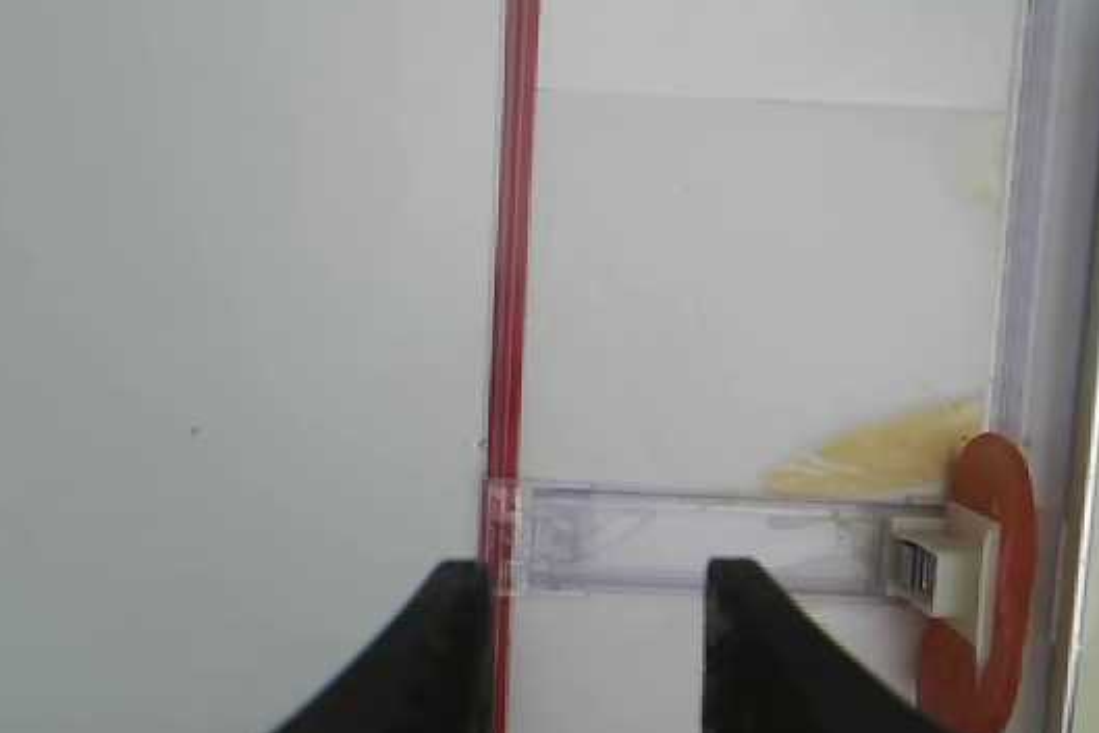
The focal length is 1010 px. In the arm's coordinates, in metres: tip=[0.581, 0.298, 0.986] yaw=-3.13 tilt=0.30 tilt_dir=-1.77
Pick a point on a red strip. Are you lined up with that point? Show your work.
Red strip: at (510, 281)
Where the gripper would land: (547, 429)
Error right in the image ≈ -0.011 m
Error up in the image ≈ 0.048 m
Image right, in the arm's axes = (cos(yaw), sin(yaw)) = (cos(-3.13), sin(-3.13)) = (-1.000, -0.012)
Image up, in the arm's axes = (-sin(yaw), cos(yaw)) = (0.012, -1.000)
Move = error right × image right + error up × image up = -0.011 × (-1.000, -0.012) + 0.048 × (0.012, -1.000) = (0.012, -0.048) m
Target = tip + move = (0.581, 0.298) + (0.012, -0.048) = (0.593, 0.250) m
Length of the move = √(0.012² + (-0.048)²) = 0.049 m
Lined up (within 0.02 m)? 0.049 ≥ 0.02, so no
